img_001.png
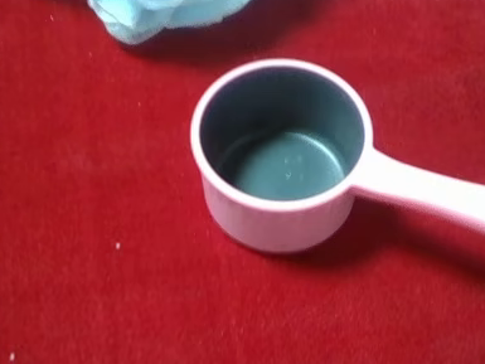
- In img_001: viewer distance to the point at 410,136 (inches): 16.9
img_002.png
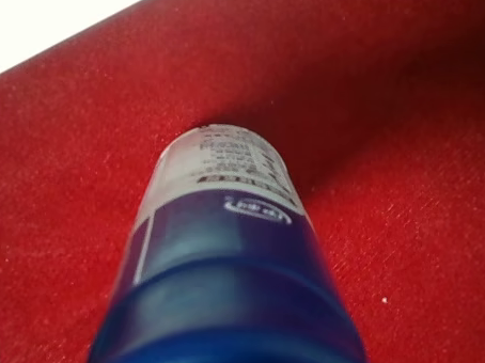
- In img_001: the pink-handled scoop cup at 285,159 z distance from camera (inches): 16.6
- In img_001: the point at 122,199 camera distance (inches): 16.2
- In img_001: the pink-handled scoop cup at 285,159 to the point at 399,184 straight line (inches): 3.5
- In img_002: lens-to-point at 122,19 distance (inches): 8.9
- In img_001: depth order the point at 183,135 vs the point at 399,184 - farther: point at 183,135
